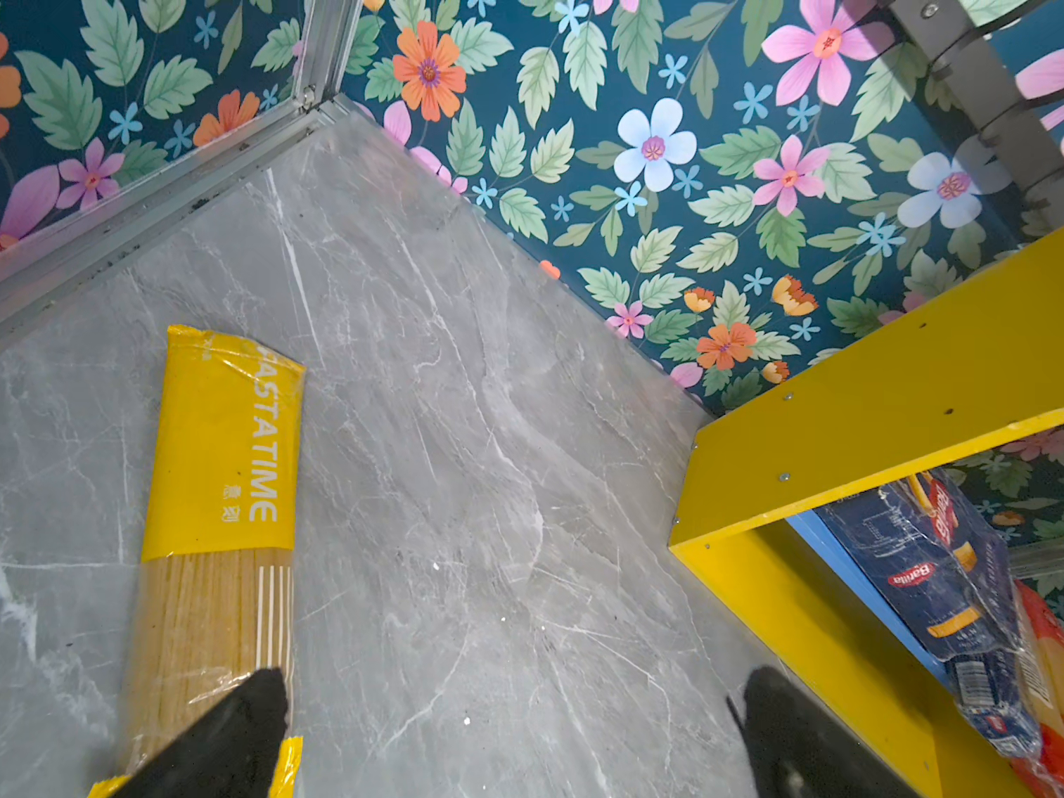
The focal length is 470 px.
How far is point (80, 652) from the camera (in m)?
0.248
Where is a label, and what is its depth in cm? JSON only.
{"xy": [225, 464], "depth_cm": 29.3}
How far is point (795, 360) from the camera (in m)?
0.654
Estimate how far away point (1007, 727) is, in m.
0.417
